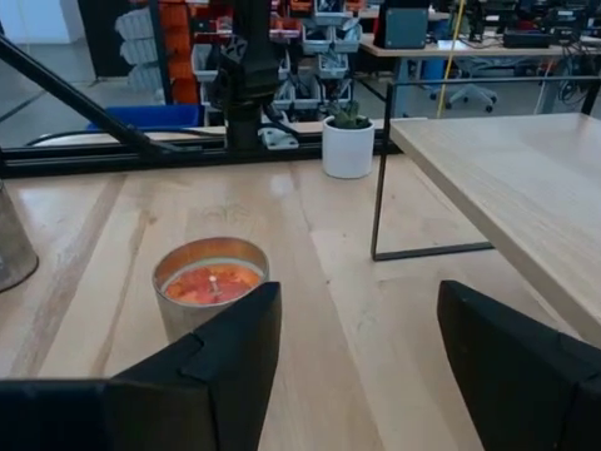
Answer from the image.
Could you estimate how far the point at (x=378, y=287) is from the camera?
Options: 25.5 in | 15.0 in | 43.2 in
15.0 in
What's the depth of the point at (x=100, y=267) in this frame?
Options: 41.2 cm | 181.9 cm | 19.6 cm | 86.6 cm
41.2 cm
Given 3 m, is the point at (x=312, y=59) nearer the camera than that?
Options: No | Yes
Yes
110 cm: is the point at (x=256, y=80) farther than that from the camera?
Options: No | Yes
No
